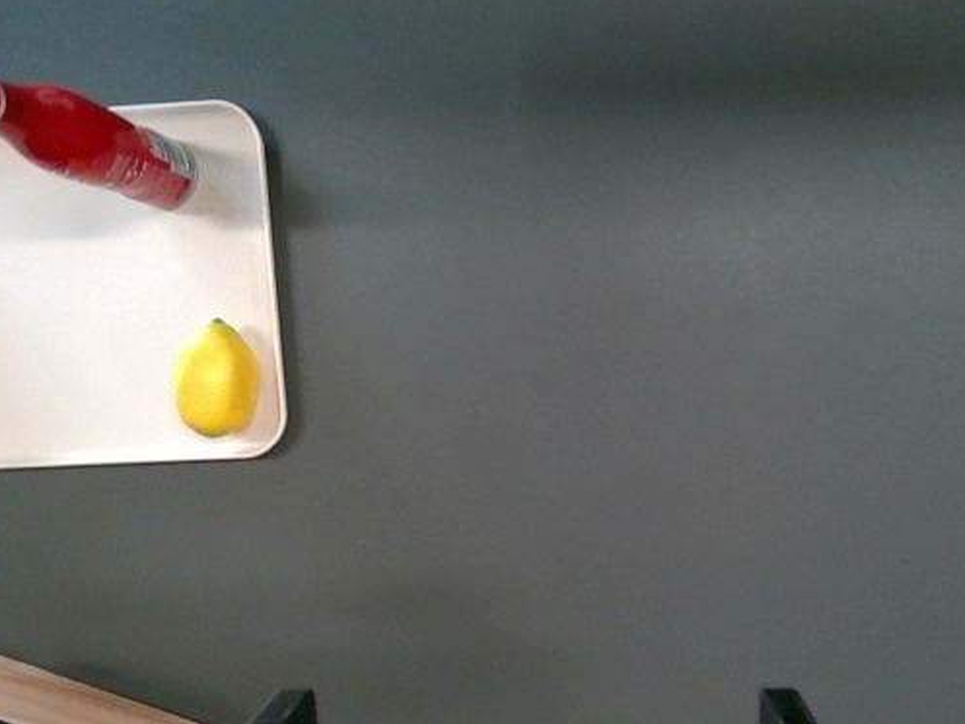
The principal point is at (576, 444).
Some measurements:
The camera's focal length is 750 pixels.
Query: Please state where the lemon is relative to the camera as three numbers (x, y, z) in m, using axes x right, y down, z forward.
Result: (-0.258, -0.053, 0.532)
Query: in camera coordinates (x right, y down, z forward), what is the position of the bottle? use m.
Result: (-0.303, -0.184, 0.431)
